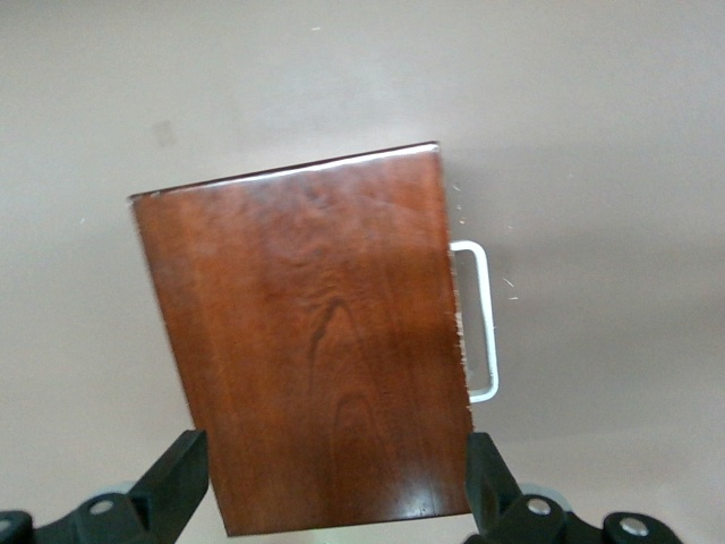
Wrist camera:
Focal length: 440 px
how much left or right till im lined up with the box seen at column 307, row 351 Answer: 4.1 centimeters to the left to line up with the box seen at column 307, row 351.
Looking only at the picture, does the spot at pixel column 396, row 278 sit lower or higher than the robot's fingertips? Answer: The spot at pixel column 396, row 278 is higher in the picture.
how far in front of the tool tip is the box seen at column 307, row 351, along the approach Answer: Around 21.9 centimeters forward.
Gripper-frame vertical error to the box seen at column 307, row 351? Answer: The up/down move of the end effector in its own frame that lines it up with the box seen at column 307, row 351 is 2.3 centimeters down.
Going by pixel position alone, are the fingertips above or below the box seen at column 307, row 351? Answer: In the photo, the fingertips are below the box seen at column 307, row 351.
